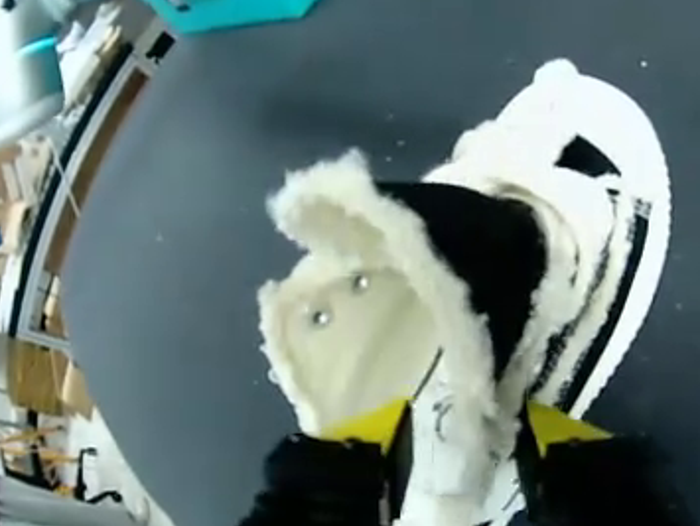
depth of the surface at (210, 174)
14.6 in.
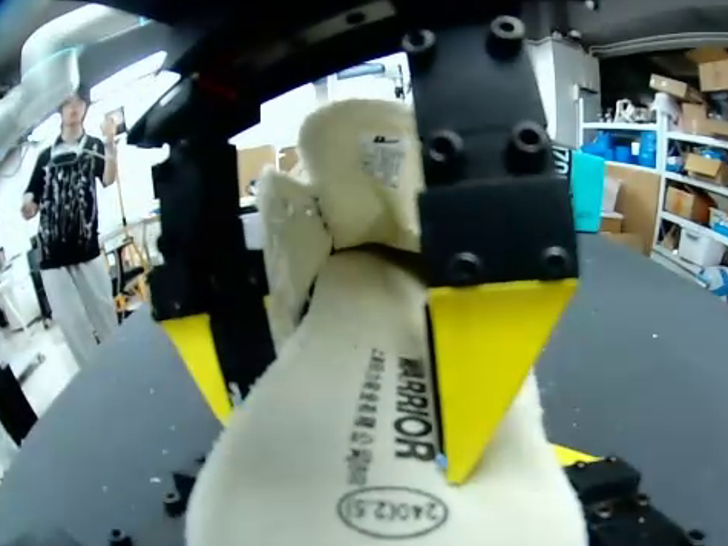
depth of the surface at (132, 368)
7.1 in.
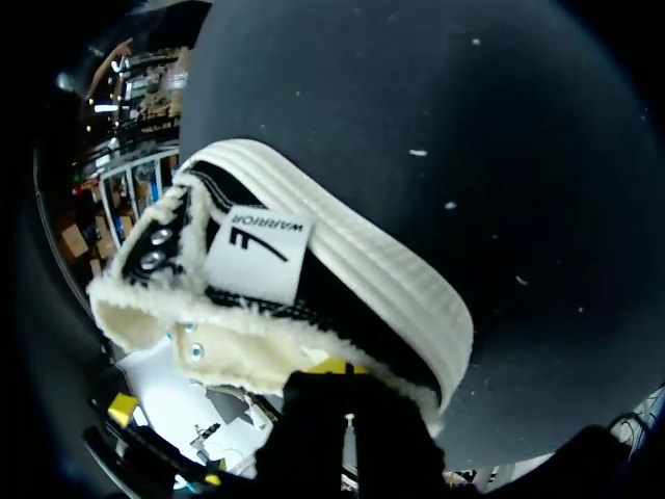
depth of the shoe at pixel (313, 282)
2.9 in.
